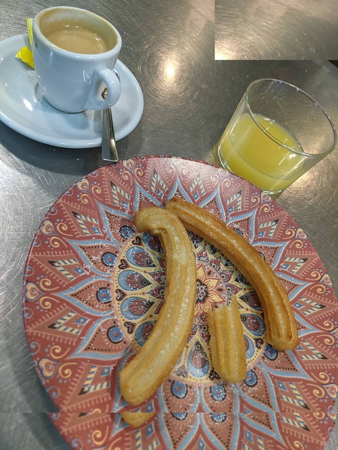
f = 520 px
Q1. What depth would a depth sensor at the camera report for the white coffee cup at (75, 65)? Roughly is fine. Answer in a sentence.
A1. Measured from the camera, the white coffee cup at (75, 65) is 15 inches away.

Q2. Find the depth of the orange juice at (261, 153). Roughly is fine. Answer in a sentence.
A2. The distance from the camera to the orange juice at (261, 153) is 19 inches.

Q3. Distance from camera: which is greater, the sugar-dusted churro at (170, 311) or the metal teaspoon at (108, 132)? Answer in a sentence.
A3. In terms of distance to the camera, between the sugar-dusted churro at (170, 311) and the metal teaspoon at (108, 132) the larger belongs to the metal teaspoon.

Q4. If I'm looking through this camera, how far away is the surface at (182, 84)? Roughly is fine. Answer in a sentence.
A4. The estimated depth of the surface at (182, 84) from the camera is 22 inches.

